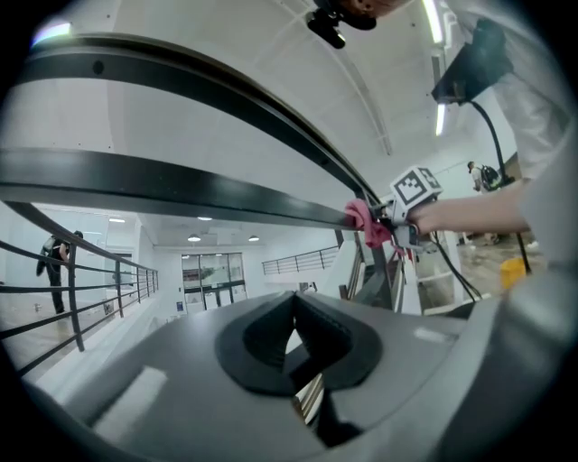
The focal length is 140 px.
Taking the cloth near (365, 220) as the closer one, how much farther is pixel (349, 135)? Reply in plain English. Approximately 2.46 meters.
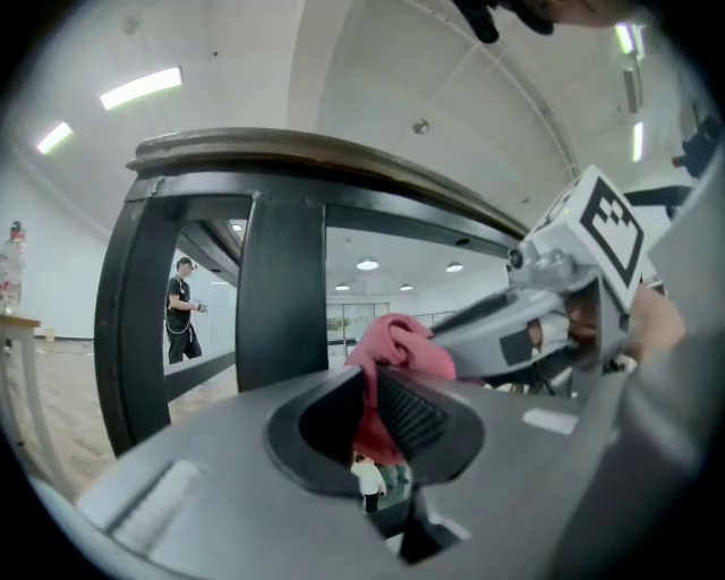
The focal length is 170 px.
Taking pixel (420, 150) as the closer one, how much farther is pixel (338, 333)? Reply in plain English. Approximately 5.17 meters.
